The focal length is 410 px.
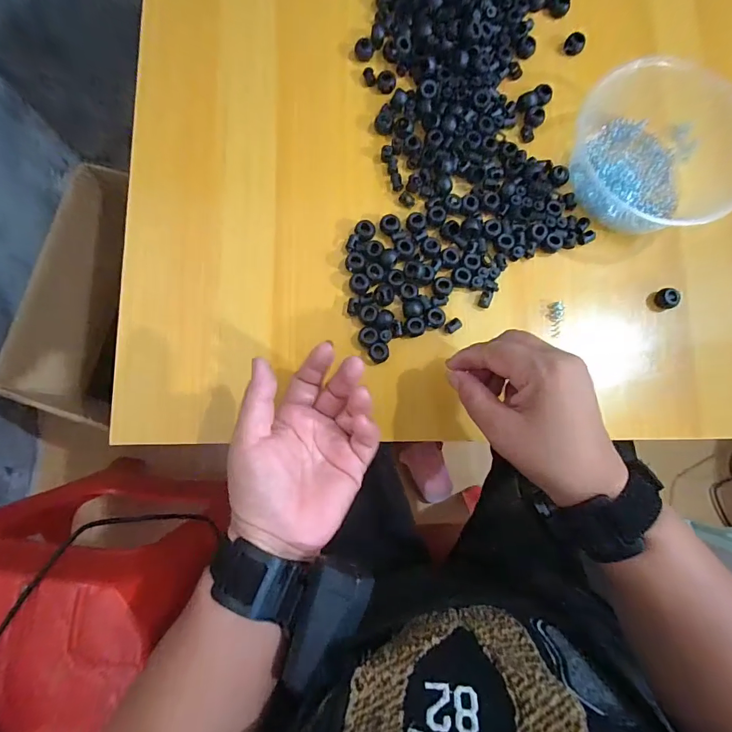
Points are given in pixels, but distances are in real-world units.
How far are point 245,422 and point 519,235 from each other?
27.5 cm

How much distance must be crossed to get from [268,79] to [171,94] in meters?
0.09

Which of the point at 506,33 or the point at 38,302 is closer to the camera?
the point at 506,33

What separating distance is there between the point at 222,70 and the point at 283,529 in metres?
0.41

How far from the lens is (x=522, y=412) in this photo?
24.9 centimetres

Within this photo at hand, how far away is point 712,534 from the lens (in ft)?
2.40

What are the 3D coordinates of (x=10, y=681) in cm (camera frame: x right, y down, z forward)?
(-30.5, 27.0, 35.0)

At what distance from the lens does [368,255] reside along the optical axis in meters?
0.35

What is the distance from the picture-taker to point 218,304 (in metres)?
0.35

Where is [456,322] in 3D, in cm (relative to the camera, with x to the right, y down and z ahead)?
(7.6, -3.6, 34.3)

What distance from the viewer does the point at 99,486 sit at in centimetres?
76.8

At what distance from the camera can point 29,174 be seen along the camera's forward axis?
778 mm

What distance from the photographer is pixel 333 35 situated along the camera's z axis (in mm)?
394

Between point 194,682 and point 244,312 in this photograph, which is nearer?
point 194,682

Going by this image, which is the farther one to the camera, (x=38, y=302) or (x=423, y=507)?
(x=423, y=507)

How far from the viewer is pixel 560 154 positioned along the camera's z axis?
37.2 cm

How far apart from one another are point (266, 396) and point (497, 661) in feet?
0.68

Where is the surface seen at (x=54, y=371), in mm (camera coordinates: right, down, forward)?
(-476, 9, 624)

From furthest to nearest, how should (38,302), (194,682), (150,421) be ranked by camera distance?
(38,302) > (150,421) > (194,682)

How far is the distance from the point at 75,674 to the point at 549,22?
2.392 feet

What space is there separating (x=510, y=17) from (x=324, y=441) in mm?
432

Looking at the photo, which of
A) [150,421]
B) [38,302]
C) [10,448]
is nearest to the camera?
[150,421]

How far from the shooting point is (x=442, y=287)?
34.5 cm
